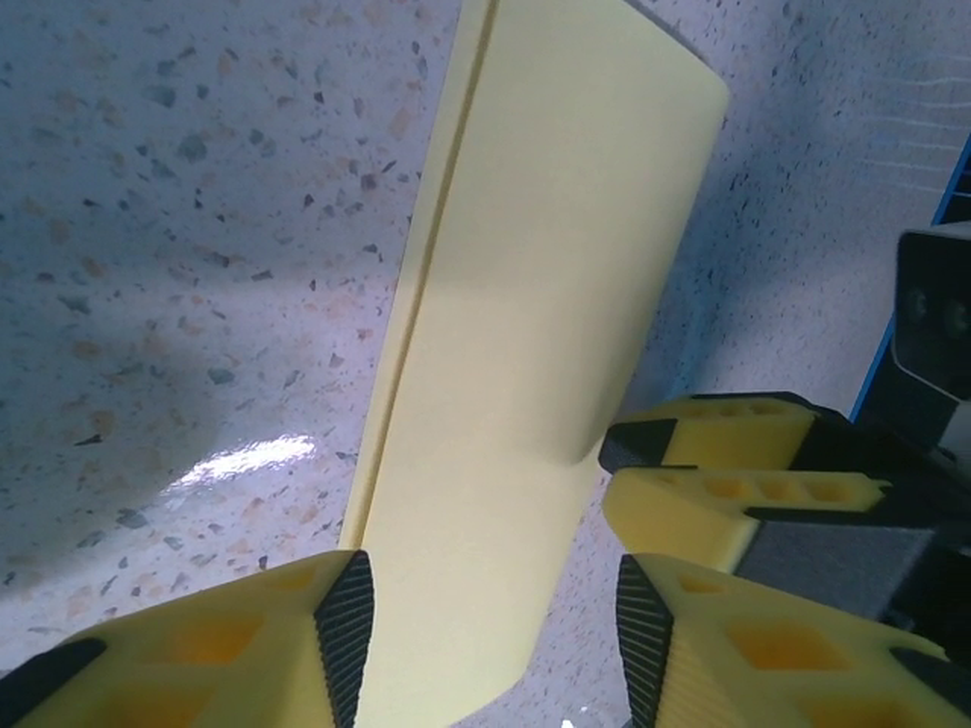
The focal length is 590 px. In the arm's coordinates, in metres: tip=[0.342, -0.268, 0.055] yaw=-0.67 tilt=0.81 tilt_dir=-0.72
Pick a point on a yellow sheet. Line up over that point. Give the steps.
Yellow sheet: at (578, 122)
Going straight down, the gripper lands at: (339, 459)
Error right in the picture: about 0.070 m
Error up in the picture: about 0.058 m
Picture right, in the arm's axes = (cos(yaw), sin(yaw)) = (cos(-0.67), sin(-0.67)) = (0.784, -0.621)
Picture up, in the arm's axes = (-sin(yaw), cos(yaw)) = (0.621, 0.784)
Move = error right * picture right + error up * picture up = 0.070 * (0.784, -0.621) + 0.058 * (0.621, 0.784) = (0.091, 0.002) m
New position = tip + move = (0.342, -0.268) + (0.091, 0.002) = (0.433, -0.266) m
Length of the move = sqrt(0.091^2 + 0.002^2) = 0.091 m
Already lined up (within 0.02 m)? 0.091 >= 0.02, so no
